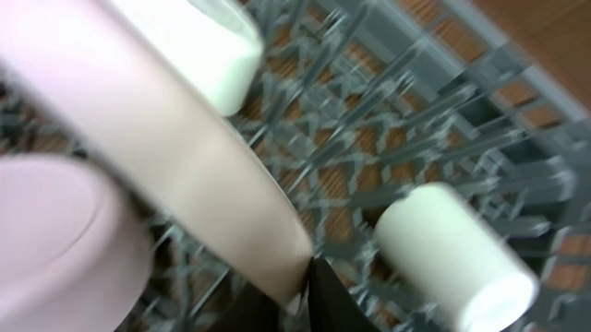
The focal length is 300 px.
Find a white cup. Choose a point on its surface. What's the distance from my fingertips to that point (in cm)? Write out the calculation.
Where the fingertips would meet: at (292, 274), depth ≈ 9.5 cm
White cup: at (453, 249), depth ≈ 18.8 cm
Forward = object depth - fingertip depth = 18.8 - 9.5 = 9.3 cm
Right of the fingertips ≈ 10.2 cm
Down from the fingertips ≈ 1.9 cm
Distance = √(forward² + right² + down²) = √(9.3² + 10.2² + 1.9²) = 13.9 cm
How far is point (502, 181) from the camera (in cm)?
31.2
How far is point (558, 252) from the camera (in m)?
0.25
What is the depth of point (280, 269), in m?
0.08
